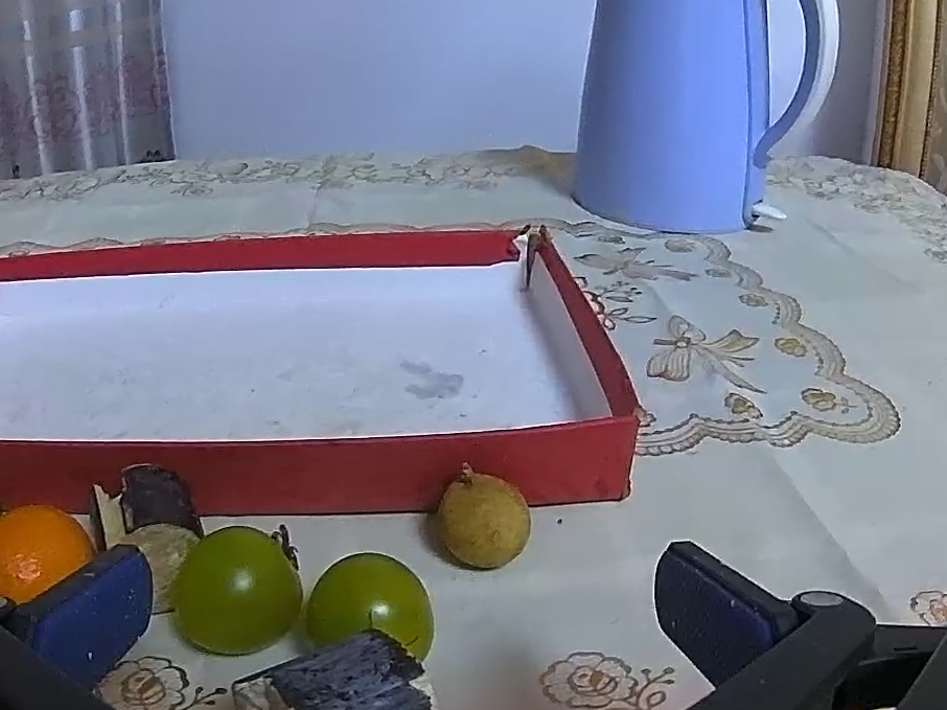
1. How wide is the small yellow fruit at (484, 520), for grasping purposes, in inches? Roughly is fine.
1 inch
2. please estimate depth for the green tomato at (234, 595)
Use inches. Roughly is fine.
8 inches
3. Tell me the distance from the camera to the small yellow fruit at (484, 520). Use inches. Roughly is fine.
9 inches
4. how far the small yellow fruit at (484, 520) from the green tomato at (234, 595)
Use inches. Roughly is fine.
3 inches
